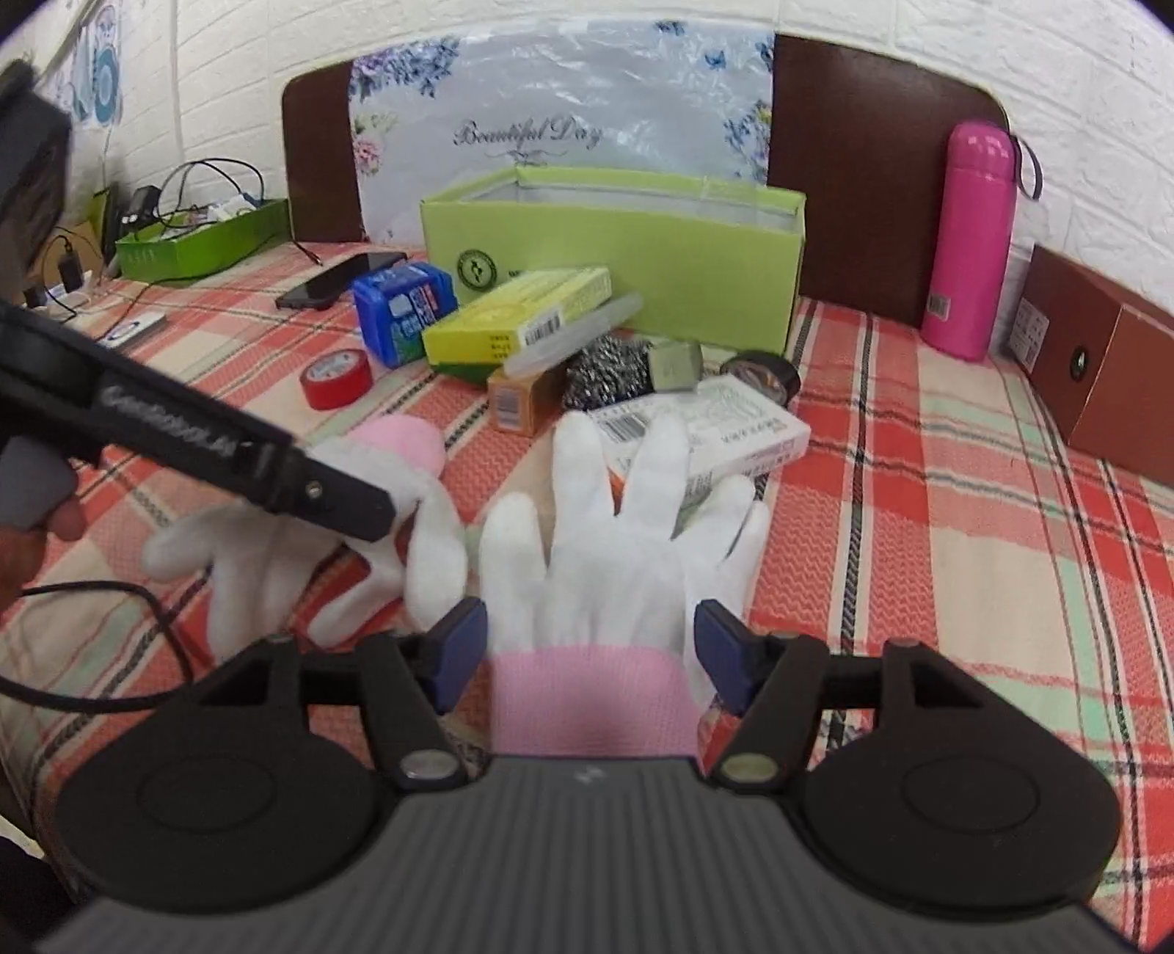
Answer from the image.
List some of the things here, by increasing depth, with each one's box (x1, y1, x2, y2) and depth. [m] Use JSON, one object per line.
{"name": "small brown box", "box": [487, 363, 567, 437], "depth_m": 0.269}
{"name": "pink thermos bottle", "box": [921, 121, 1043, 361], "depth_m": 0.283}
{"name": "yellow box", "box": [423, 267, 612, 365], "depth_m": 0.291}
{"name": "black tape roll", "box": [721, 351, 801, 407], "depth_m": 0.297}
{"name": "red tape roll", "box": [300, 349, 373, 410], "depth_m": 0.299}
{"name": "blue package", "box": [351, 263, 458, 368], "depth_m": 0.313}
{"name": "light green box", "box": [421, 167, 805, 354], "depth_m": 0.319}
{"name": "black smartphone", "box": [275, 252, 407, 310], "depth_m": 0.447}

